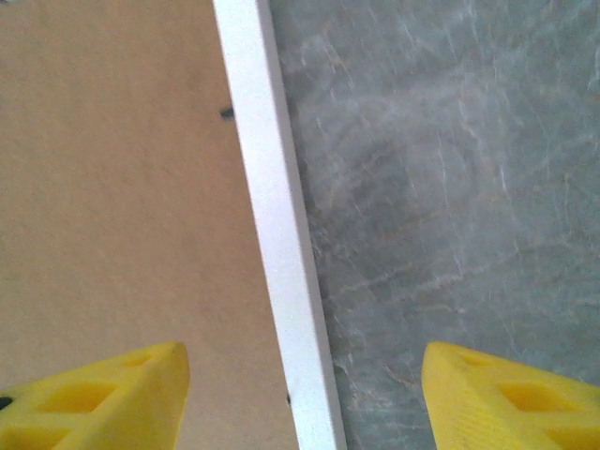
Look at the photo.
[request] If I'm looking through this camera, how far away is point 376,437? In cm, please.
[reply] Roughly 19.3 cm.
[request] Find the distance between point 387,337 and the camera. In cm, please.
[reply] I'd estimate 18.4 cm.
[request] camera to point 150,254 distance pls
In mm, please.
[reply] Looks like 198 mm.
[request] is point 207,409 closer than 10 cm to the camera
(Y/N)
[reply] N
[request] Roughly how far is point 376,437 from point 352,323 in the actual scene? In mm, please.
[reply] Straight line: 65 mm.
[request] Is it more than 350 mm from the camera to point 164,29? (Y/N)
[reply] N
